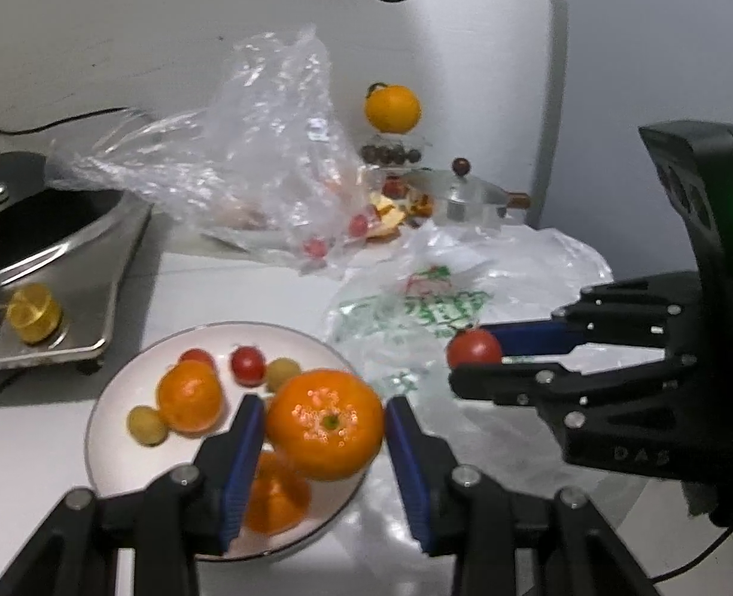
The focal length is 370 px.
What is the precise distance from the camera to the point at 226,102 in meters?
0.30

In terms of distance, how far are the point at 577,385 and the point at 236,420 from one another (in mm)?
117

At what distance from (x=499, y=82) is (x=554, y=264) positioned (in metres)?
0.65

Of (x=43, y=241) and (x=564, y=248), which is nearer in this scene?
(x=43, y=241)

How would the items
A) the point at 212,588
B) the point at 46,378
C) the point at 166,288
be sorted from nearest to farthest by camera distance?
1. the point at 212,588
2. the point at 46,378
3. the point at 166,288

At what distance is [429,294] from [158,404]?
0.856 ft

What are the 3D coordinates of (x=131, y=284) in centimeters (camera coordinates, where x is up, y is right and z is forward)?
(1.8, -26.2, 35.2)

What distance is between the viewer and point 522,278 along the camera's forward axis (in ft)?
1.19

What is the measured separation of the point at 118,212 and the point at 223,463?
33.8cm

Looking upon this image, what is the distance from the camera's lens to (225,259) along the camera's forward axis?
1.358 ft

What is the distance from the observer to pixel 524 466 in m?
0.21

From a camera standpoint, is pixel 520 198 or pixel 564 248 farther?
pixel 520 198

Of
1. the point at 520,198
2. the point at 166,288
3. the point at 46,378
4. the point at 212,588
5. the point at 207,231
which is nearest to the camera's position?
the point at 212,588

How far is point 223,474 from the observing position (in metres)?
0.07

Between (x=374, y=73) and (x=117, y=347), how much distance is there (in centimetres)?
65.3

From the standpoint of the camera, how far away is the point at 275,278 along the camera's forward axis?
385 millimetres

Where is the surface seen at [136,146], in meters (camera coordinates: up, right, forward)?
(0.204, -0.292, 0.380)

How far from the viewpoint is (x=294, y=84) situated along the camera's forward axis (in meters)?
0.35

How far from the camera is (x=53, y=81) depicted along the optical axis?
362mm

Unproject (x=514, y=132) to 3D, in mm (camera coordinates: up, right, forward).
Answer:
(434, 400, 846)

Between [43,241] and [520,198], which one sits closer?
[43,241]

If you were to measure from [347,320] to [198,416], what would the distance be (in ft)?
0.48

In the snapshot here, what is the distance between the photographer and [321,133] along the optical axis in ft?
1.31
